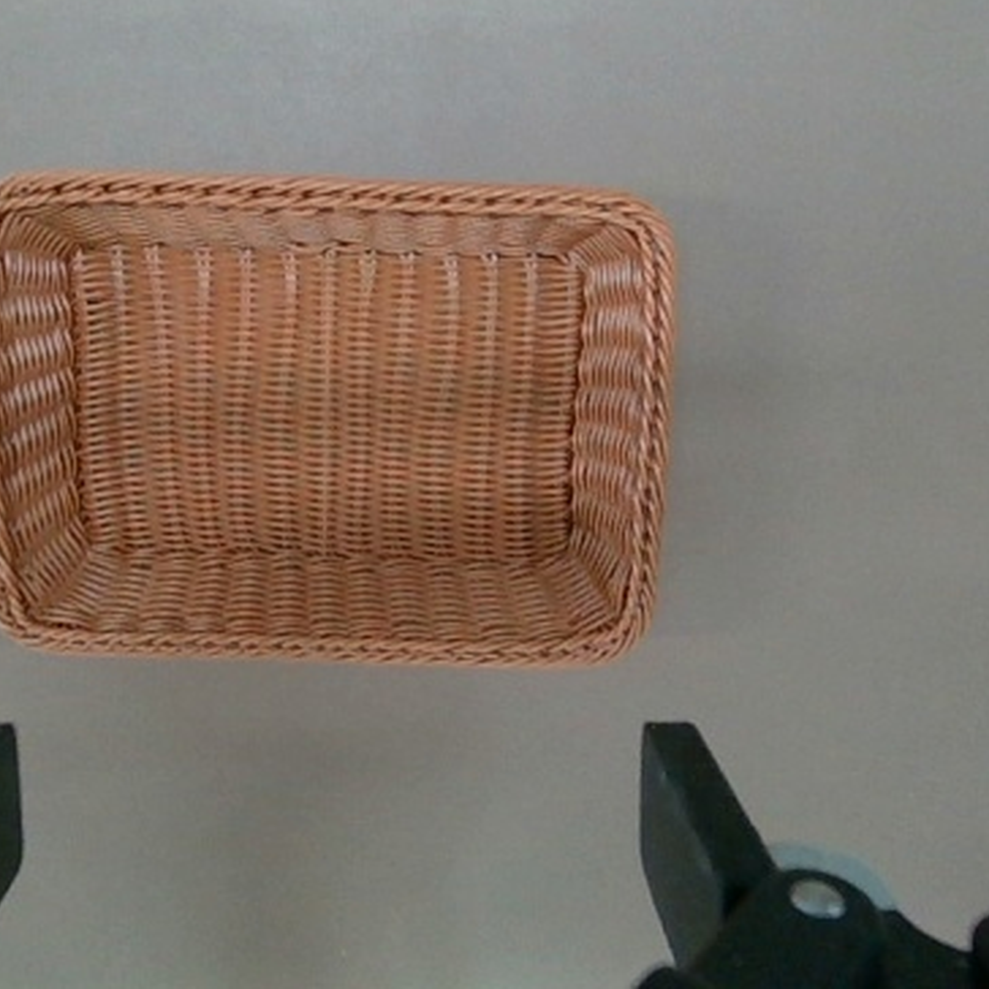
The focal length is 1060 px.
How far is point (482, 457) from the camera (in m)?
0.580
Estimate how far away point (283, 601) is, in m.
0.557
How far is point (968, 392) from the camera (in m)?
0.573
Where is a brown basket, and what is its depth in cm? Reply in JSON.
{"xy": [297, 417], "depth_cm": 57.4}
